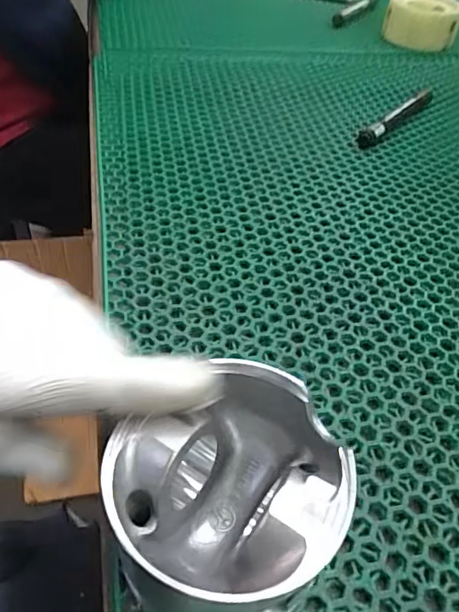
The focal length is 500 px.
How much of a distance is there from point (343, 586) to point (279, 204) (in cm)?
28.5

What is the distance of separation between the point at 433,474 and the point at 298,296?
5.48 inches

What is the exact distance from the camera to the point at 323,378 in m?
0.292

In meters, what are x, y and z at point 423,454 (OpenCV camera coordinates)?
(0.103, 0.079, 0.262)

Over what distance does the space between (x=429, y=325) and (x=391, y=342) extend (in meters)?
0.032

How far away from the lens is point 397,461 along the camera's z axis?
258mm

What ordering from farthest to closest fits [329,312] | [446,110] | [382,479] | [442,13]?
[442,13] > [446,110] > [329,312] > [382,479]

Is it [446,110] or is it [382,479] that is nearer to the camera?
[382,479]

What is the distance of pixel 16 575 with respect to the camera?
0.365 m

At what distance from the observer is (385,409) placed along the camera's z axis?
0.279m

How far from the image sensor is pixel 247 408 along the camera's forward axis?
0.720 feet

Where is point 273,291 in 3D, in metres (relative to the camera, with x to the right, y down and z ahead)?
(0.030, -0.009, 0.340)

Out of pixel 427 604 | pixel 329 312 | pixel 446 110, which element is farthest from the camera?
pixel 446 110

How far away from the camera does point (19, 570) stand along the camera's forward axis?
1.212 ft

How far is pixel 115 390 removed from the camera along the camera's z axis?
176 mm

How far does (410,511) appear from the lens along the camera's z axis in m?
0.240

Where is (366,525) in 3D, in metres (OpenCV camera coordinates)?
(0.066, 0.106, 0.235)

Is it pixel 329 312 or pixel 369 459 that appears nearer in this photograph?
pixel 369 459

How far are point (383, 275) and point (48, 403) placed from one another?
257 mm

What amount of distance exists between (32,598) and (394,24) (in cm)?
75.7

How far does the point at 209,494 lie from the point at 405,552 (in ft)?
0.320

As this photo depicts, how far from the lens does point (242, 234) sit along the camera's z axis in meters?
0.381

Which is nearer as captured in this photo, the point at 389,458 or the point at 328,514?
the point at 328,514
